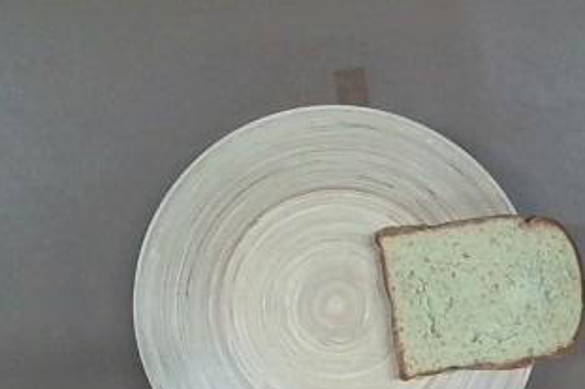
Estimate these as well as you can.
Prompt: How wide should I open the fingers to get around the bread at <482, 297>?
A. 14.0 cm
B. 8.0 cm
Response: A

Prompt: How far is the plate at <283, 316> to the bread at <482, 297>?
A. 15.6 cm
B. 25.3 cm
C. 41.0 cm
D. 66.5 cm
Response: A

